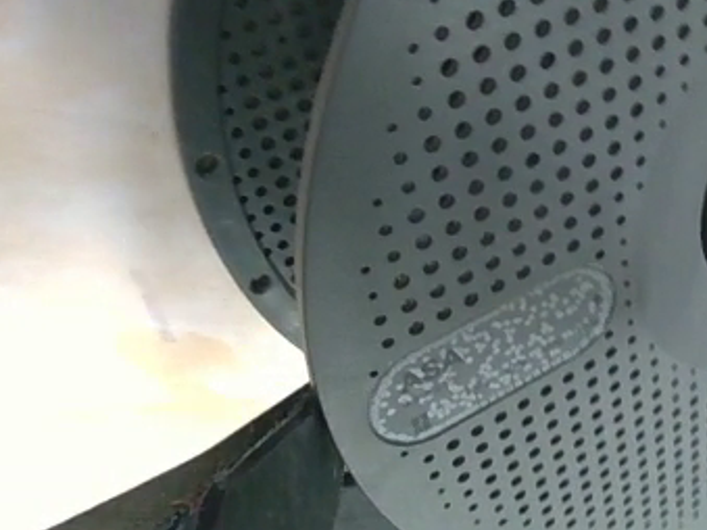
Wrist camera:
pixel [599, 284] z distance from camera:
5.3 inches
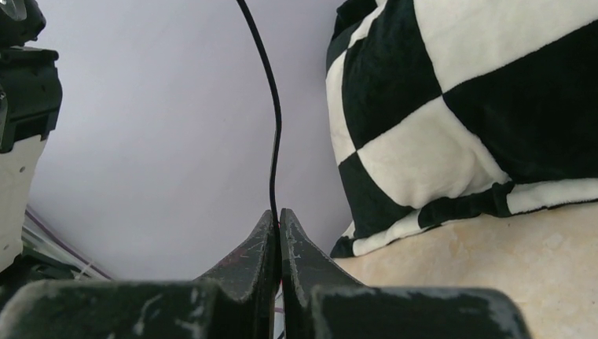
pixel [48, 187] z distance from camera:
25.8 inches
